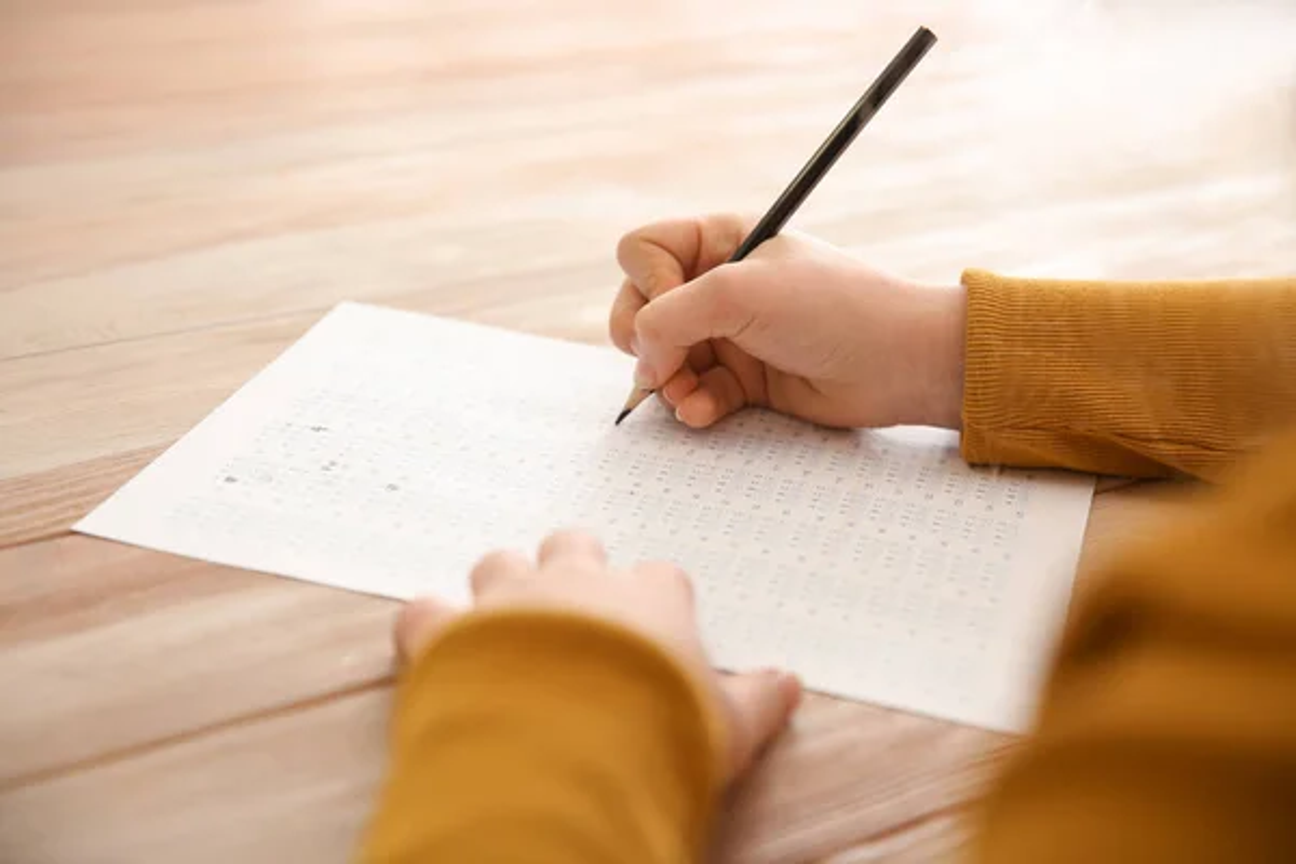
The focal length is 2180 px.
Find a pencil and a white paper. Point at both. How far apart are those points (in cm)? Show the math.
Pencil: at (824, 160), depth ≈ 72.9 cm
White paper: at (655, 487), depth ≈ 68.6 cm
Difference across the image ≈ 12.2 cm
Depth difference = 72.9 − 68.6 = 4.3 cm
Distance = √(difference across the image² + depth difference²) = √(12.2² + 4.3²) = 12.9 cm
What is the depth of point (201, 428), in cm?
70.8
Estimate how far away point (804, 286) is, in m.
0.712
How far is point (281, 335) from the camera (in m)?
0.770
